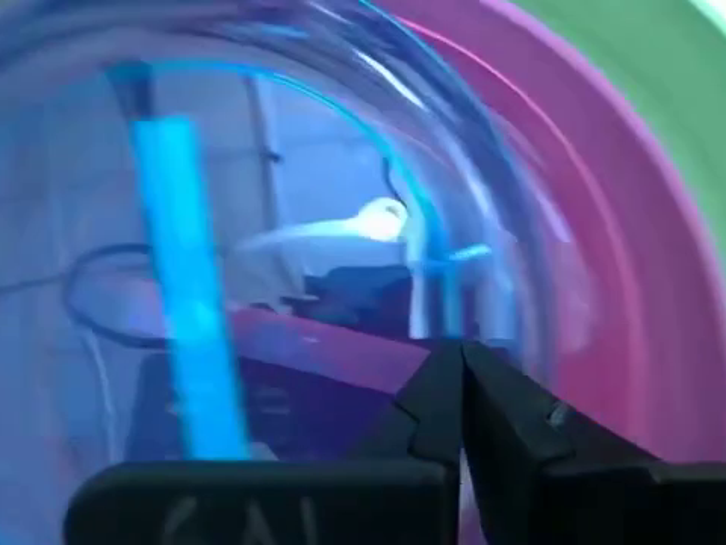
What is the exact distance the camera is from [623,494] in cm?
3.7

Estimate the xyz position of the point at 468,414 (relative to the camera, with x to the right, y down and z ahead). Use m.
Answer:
(0.019, 0.026, 0.087)

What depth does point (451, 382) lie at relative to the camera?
0.081 m

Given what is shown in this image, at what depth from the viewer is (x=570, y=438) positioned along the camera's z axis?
60mm

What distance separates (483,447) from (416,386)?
0.016 m

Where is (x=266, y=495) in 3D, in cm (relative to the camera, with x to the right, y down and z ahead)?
(-0.7, 1.6, 3.5)

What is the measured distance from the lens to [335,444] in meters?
0.117

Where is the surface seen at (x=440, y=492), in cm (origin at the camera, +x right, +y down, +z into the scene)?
(0.6, 1.6, 3.4)

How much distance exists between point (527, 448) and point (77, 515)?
0.155ft

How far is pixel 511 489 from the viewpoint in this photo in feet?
0.217

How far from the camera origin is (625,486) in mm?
37

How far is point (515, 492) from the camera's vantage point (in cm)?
6.5

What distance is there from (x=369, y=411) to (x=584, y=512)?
0.076 meters

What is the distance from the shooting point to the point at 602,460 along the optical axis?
0.179 feet

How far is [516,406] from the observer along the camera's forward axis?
71mm
